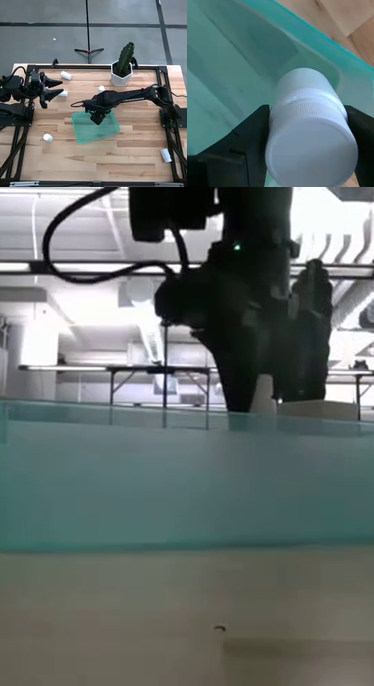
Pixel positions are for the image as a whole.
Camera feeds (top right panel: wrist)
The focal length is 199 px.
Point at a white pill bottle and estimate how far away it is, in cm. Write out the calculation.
Location: (307, 121)
Opposite edges: (269, 128), (349, 128)
Apparent size = 349 - 269 = 80 px
True size: about 3.0 cm
Distance from the camera = focal length * true size / apparent size = 199 * 3.0 / 80 = 7.5 cm
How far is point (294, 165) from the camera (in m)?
0.073
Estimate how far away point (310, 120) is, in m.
0.069
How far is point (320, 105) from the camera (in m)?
0.078
